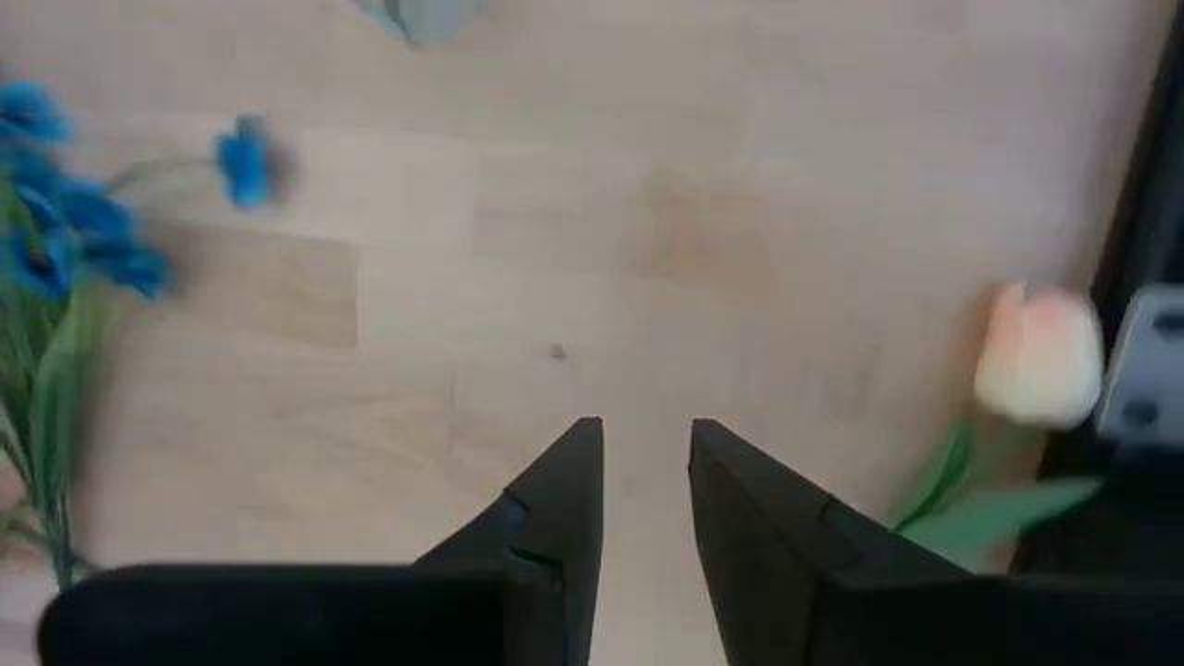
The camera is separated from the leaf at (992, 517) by 23 cm.
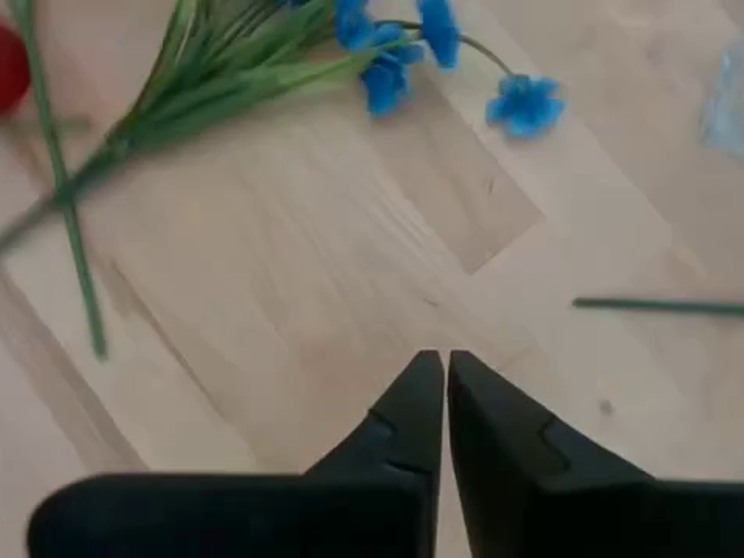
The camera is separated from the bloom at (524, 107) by 25 cm.
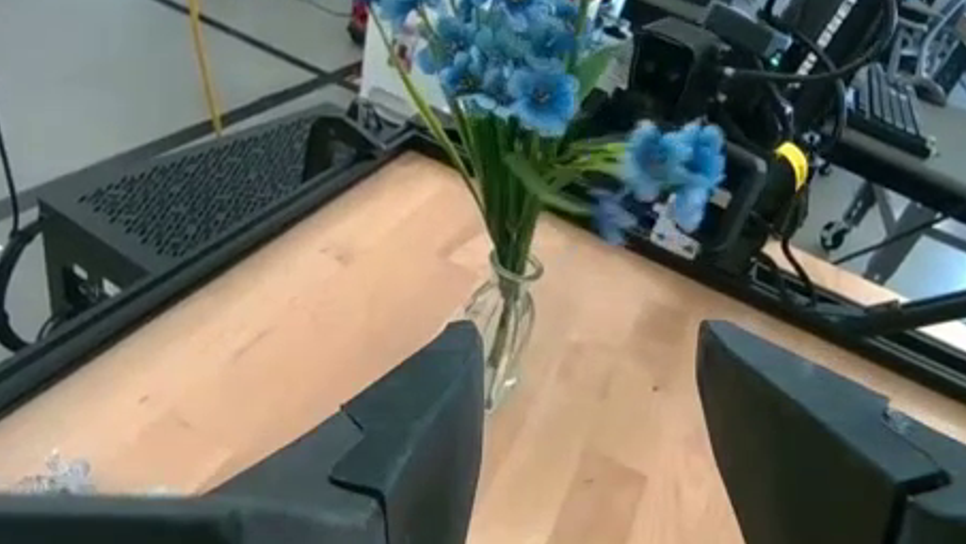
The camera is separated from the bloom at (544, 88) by 34 cm.
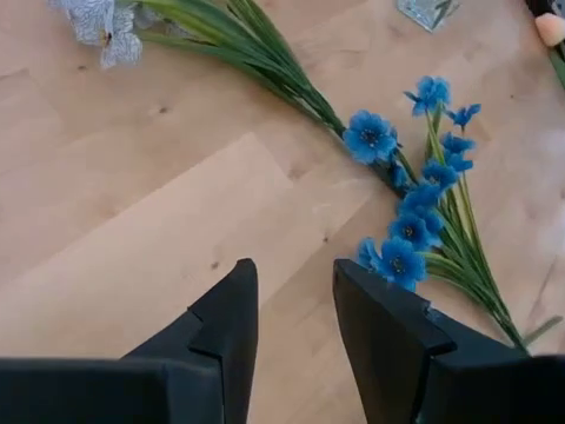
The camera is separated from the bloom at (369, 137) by 28 cm.
